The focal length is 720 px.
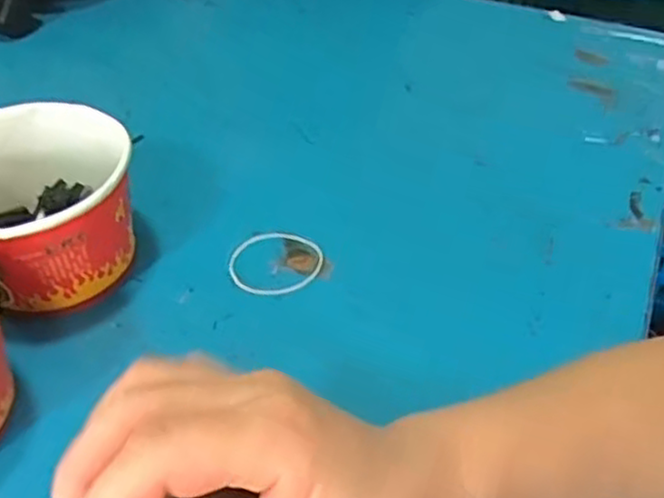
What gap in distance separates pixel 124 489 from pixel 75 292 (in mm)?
253

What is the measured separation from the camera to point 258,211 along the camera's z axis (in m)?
0.509

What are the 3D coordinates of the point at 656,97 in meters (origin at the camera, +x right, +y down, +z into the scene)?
(0.284, -0.133, 0.625)

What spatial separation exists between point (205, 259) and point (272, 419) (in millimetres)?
279

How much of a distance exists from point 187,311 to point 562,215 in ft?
0.886

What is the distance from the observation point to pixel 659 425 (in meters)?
0.300

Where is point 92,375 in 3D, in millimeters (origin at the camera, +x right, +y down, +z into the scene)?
(-133, 70, 409)

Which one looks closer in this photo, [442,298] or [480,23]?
[442,298]

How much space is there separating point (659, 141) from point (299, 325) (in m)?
0.342

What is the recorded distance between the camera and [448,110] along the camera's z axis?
1.969 feet

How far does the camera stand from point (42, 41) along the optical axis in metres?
0.692

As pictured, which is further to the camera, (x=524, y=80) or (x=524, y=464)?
(x=524, y=80)

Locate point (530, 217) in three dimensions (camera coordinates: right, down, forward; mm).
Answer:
(141, -22, 510)

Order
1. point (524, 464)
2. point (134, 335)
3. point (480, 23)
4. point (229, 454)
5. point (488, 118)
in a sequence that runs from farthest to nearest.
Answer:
point (480, 23) → point (488, 118) → point (134, 335) → point (524, 464) → point (229, 454)

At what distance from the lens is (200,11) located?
2.453 feet

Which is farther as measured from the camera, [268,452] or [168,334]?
[168,334]

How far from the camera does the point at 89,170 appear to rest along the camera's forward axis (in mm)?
481

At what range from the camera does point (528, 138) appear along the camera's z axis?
0.575 meters

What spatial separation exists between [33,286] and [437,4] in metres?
0.496

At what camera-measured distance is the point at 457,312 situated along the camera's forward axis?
17.56 inches

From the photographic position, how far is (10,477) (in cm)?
36.8

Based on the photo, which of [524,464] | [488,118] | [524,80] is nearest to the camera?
[524,464]

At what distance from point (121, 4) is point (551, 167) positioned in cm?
46.3
